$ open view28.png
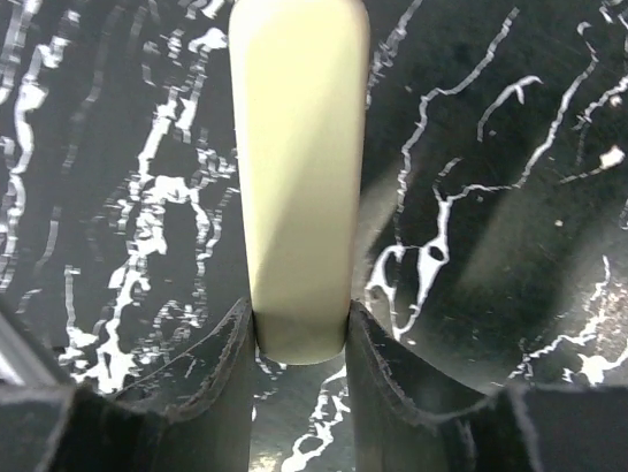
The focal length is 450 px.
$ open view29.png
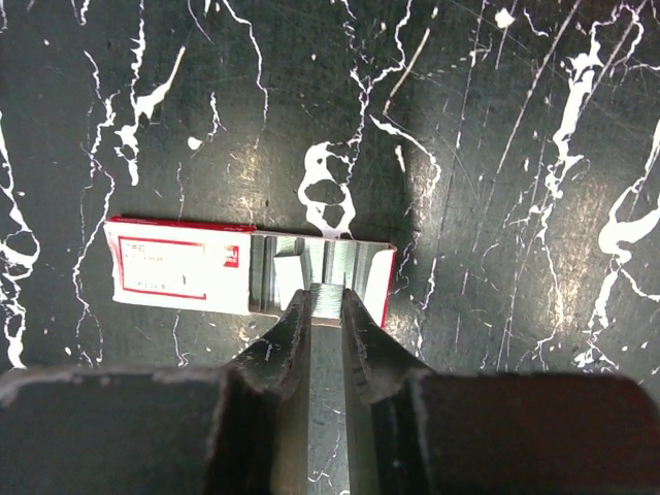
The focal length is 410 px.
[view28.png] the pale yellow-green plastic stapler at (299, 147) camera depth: 97 millimeters.
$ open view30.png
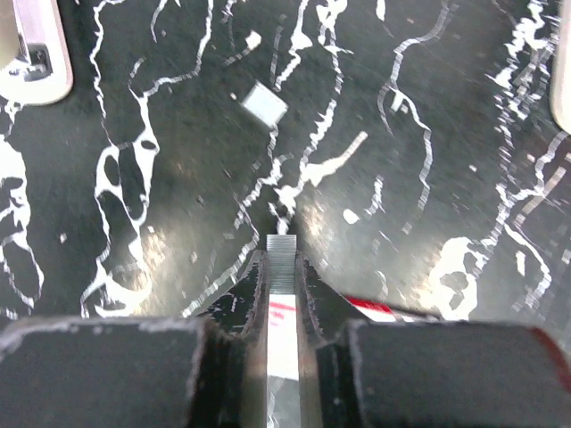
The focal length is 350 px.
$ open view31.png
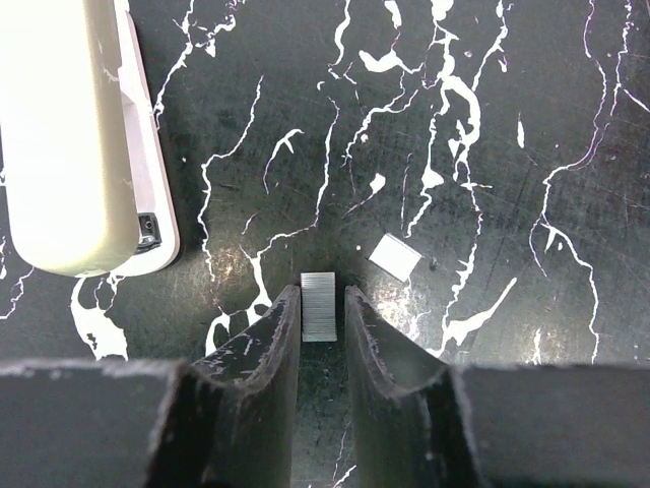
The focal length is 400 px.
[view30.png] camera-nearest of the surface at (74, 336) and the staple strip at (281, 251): The surface at (74, 336).
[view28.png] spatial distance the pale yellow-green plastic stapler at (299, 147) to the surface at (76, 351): 66 millimeters.
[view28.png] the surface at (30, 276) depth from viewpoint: 308 millimeters.
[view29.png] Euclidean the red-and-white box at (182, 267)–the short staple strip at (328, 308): 73 millimeters.
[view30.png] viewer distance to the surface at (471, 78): 163 millimeters.
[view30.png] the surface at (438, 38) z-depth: 160 millimeters.
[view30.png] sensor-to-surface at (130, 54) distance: 151 millimeters.
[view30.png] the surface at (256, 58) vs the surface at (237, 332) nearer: The surface at (237, 332).
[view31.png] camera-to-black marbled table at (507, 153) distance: 155 millimeters.
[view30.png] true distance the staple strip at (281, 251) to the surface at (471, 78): 121 millimeters.
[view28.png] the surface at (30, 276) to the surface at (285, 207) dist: 281 millimeters.
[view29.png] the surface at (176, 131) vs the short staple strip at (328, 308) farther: The surface at (176, 131).
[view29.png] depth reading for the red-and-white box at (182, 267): 182 millimeters.
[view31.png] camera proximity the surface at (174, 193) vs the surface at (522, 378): The surface at (522, 378).
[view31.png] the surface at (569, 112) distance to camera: 156 millimeters.
